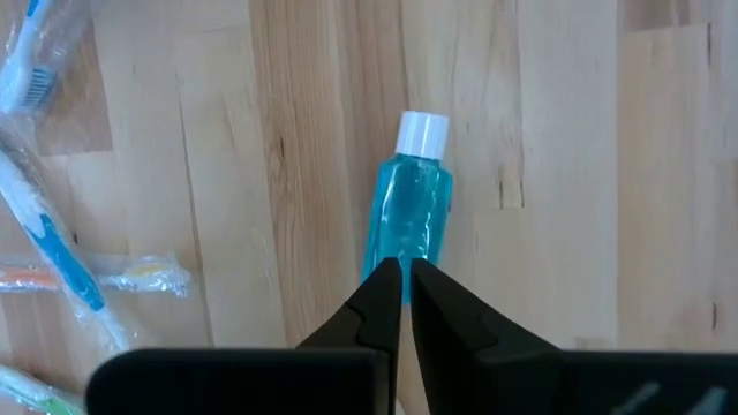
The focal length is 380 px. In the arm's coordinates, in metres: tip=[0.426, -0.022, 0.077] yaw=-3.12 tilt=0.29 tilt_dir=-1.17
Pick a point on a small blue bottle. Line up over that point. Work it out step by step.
Small blue bottle: pixel (411, 203)
Going straight down, the gripper lands at: (407, 235)
Gap right in the picture ≈ 0.002 m
Gap up in the picture ≈ 0.016 m
Picture right, in the arm's axes = (cos(yaw), sin(yaw)) = (cos(-3.12), sin(-3.12)) = (-1.000, -0.022)
Picture up, in the arm's axes = (-sin(yaw), cos(yaw)) = (0.022, -1.000)
Move = gap right × picture right + gap up × picture up = 0.002 × (-1.000, -0.022) + 0.016 × (0.022, -1.000) = (-0.002, -0.016) m
Target = tip + move = (0.426, -0.022) + (-0.002, -0.016) = (0.424, -0.038) m
Distance to move = √((-0.002)² + (-0.016)²) = 0.016 m
Lined up to begin with (within 0.02 m)? 0.016 < 0.02, so yes
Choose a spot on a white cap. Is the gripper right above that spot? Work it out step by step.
White cap: pixel (423, 126)
Going straight down, the gripper lands at: (407, 235)
Gap right in the picture ≈ 0.007 m
Gap up in the picture ≈ 0.051 m
Picture right, in the arm's axes = (cos(yaw), sin(yaw)) = (cos(-3.12), sin(-3.12)) = (-1.000, -0.022)
Picture up, in the arm's axes = (-sin(yaw), cos(yaw)) = (0.022, -1.000)
Move = gap right × picture right + gap up × picture up = 0.007 × (-1.000, -0.022) + 0.051 × (0.022, -1.000) = (-0.006, -0.051) m
Target = tip + move = (0.426, -0.022) + (-0.006, -0.051) = (0.420, -0.073) m
Distance to move = √((-0.006)² + (-0.051)²) = 0.051 m
Lined up (within 0.02 m)? 0.051 ≥ 0.02, so no
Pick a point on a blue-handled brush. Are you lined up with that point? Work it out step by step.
Blue-handled brush: pixel (27, 78)
Going straight down, the gripper lands at: (407, 235)
Gap right in the picture ≈ -0.196 m
Gap up in the picture ≈ 0.077 m
Picture right, in the arm's axes = (cos(yaw), sin(yaw)) = (cos(-3.12), sin(-3.12)) = (-1.000, -0.022)
Picture up, in the arm's axes = (-sin(yaw), cos(yaw)) = (0.022, -1.000)
Move = gap right × picture right + gap up × picture up = -0.196 × (-1.000, -0.022) + 0.077 × (0.022, -1.000) = (0.198, -0.073) m
Target = tip + move = (0.426, -0.022) + (0.198, -0.073) = (0.624, -0.095) m
Distance to move = √(0.198² + (-0.073)²) = 0.211 m
Lined up (within 0.02 m)? 0.211 ≥ 0.02, so no
